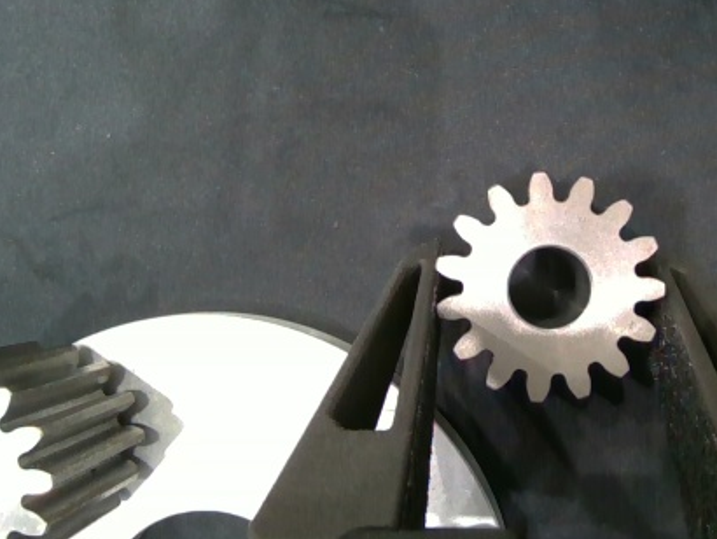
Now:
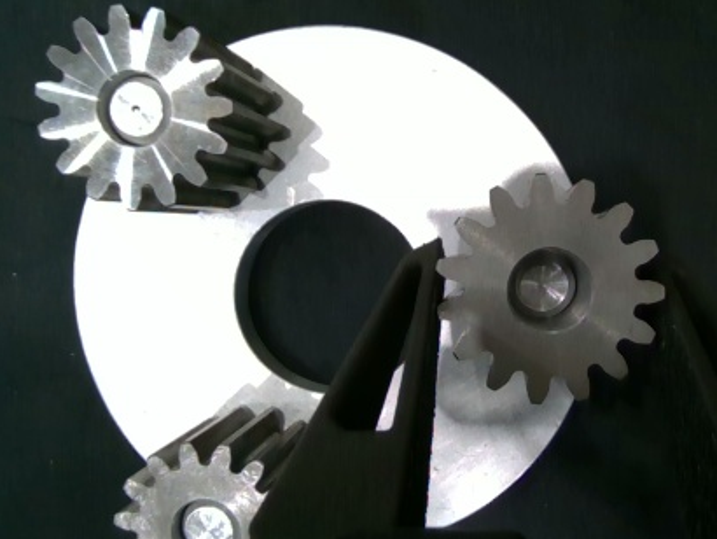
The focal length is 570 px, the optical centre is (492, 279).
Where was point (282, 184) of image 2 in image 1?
[149, 491]
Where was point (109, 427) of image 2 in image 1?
out of view
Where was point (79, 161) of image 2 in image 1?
out of view
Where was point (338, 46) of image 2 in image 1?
[204, 335]
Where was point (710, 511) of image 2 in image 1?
on the gripper
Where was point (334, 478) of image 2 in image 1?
on the gripper
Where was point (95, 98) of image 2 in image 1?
out of view
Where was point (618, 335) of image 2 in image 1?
on the gripper
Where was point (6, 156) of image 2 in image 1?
out of view
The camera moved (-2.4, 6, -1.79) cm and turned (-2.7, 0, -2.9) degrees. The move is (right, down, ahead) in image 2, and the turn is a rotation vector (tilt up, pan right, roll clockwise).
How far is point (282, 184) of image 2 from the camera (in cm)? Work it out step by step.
Same point in image 1: (149, 491)
Lens distortion: small
Without the rotation = (149, 491) rotated by (2.7, 0, 2.9) degrees = (145, 444)
Shift in y = 444 - 184 = 260 px
Pixels from centre = 444 - 279 = 165 px
Depth = (focal length * move down - pixels from centre * move ahead) / shift = (570 * 6 - 165 * (-1.79)) / 260 = (3420 - (-295.35)) / 260 = 3715.35 / 260 = 14.3 cm
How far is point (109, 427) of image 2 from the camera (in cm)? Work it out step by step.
Same point in image 1: out of view, so can't triangulate
Estimated depth ≈ 15.9 cm
